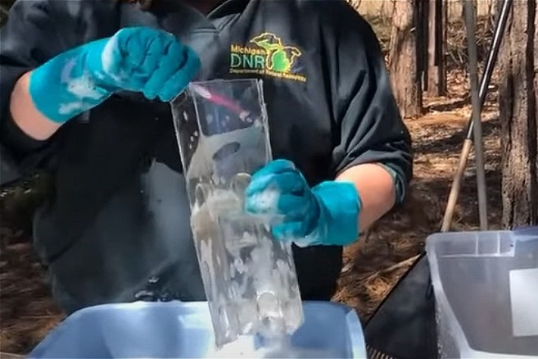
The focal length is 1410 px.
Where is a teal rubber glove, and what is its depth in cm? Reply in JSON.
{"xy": [112, 71], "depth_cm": 162.1}
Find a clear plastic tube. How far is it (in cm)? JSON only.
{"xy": [220, 212], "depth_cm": 165.5}
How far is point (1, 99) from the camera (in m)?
1.705
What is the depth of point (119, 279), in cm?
187.1
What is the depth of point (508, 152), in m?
2.356
